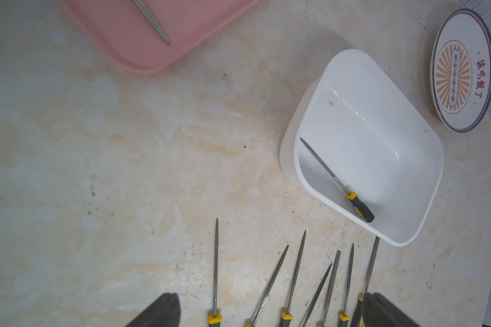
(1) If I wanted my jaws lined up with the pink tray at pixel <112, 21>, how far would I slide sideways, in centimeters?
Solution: Left by 14.2 centimeters
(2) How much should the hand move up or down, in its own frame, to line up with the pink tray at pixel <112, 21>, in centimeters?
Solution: Up by 13.2 centimeters
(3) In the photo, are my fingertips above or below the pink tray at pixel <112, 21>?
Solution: Below
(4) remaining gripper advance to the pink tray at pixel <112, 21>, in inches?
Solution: 6.6 inches
